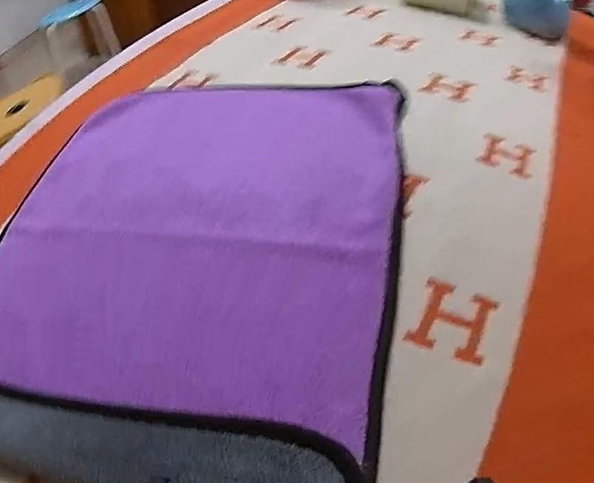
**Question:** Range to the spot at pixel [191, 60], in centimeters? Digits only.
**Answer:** 46.7

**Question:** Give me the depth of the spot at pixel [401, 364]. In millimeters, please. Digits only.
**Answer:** 219

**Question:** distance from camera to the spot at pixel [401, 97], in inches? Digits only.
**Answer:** 14.7

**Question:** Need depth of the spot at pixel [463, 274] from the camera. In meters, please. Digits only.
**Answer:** 0.256

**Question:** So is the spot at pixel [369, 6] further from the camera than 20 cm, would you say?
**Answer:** Yes.

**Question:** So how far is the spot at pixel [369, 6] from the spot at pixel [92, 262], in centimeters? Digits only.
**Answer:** 51.4

